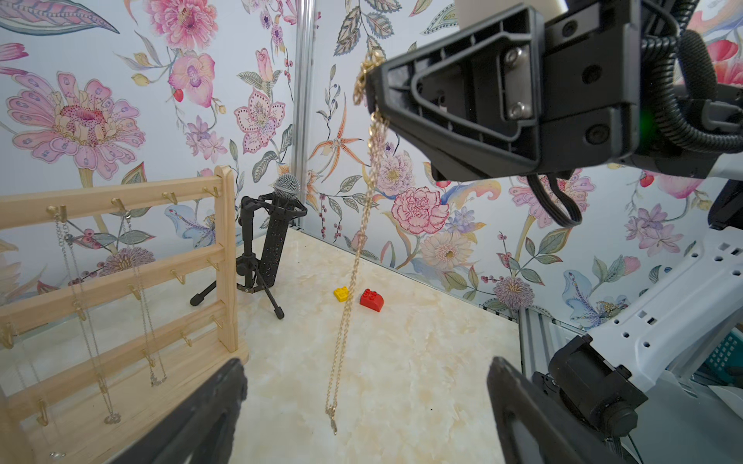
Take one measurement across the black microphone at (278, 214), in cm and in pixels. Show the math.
Physical size ≈ 21.4 cm
Opposite edges: (262, 277), (290, 174)
Apparent size = √((290 − 262)² + (277 − 174)²) = 107 px
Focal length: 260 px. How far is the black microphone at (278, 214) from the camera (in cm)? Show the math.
Distance from the camera = focal length × physical size / apparent size = 260 × 21.4 / 107 = 52.0 cm
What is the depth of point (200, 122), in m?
0.557
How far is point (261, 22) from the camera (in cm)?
61.8
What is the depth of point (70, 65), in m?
0.374
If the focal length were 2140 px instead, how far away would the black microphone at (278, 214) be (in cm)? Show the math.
Distance from the camera = focal length × physical size / apparent size = 2140 × 21.4 / 107 = 428.0 cm
